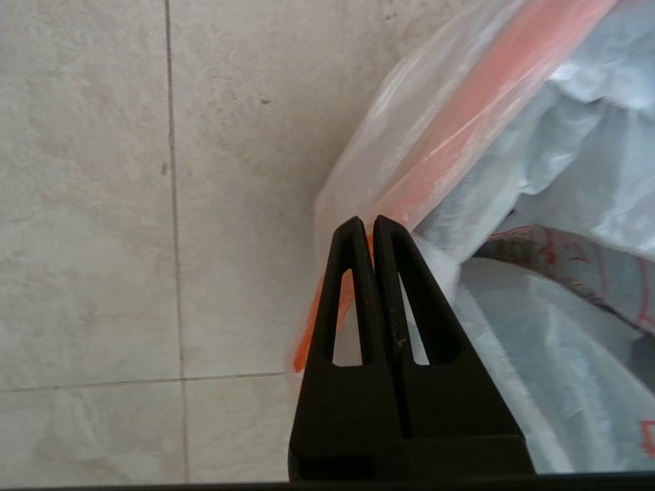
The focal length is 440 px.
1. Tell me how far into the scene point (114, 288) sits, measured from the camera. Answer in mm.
388
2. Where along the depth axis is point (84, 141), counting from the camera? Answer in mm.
362
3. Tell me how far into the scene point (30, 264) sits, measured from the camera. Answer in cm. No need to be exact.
37
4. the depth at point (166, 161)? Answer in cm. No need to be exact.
38
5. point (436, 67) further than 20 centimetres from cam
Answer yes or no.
no
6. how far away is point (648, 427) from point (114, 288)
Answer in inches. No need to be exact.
15
